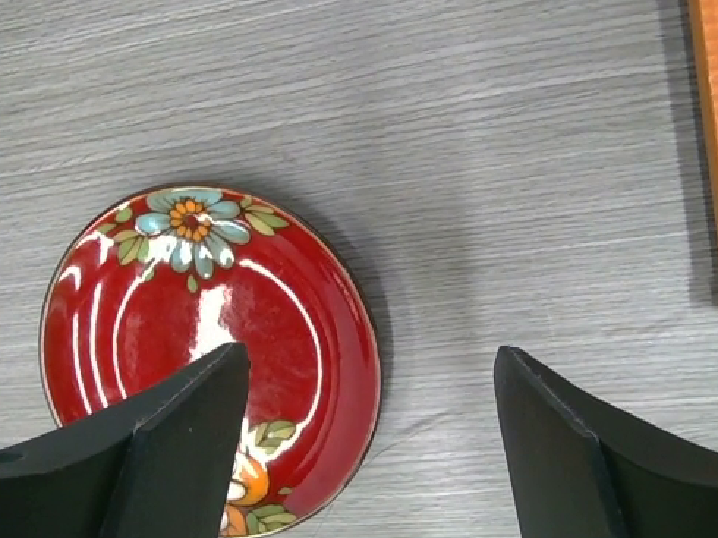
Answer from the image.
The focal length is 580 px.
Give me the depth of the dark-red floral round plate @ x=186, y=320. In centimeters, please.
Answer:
Roughly 26 cm from the viewpoint.
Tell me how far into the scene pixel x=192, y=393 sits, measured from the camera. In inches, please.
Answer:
About 4 in.
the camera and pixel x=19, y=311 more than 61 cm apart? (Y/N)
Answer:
N.
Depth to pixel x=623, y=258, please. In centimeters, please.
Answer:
The depth is 22 cm.
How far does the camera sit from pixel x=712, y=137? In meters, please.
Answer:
Its depth is about 0.19 m.
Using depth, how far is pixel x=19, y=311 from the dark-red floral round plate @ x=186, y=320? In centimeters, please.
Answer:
roughly 9 cm
